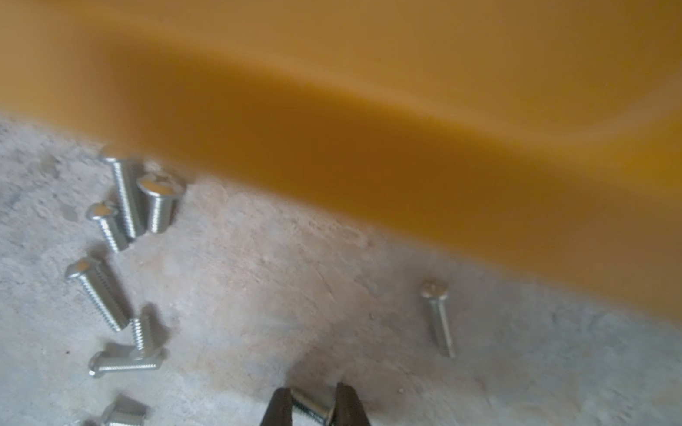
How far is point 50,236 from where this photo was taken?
8.4cm

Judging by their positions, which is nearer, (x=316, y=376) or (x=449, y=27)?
(x=449, y=27)

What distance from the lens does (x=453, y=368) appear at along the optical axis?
9.2cm

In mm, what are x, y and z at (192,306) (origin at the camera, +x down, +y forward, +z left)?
(28, 88, 48)

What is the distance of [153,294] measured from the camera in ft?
0.288

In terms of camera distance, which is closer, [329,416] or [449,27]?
[449,27]

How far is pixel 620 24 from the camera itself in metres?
0.073

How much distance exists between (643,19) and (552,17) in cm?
1.9

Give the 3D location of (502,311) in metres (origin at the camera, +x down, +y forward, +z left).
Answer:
(0.027, 0.088, -0.046)

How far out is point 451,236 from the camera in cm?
8.4

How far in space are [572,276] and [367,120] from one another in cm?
6.9

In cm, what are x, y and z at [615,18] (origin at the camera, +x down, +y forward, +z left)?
(-3.9, 7.2, -5.9)

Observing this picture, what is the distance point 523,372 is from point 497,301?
24 millimetres

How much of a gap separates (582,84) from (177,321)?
0.125 metres

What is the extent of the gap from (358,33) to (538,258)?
7.2 cm

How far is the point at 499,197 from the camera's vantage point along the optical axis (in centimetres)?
8.2

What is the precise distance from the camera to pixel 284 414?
0.077 metres

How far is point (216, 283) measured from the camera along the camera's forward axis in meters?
0.087

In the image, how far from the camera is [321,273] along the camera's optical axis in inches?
3.38

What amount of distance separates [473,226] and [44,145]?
0.125 meters
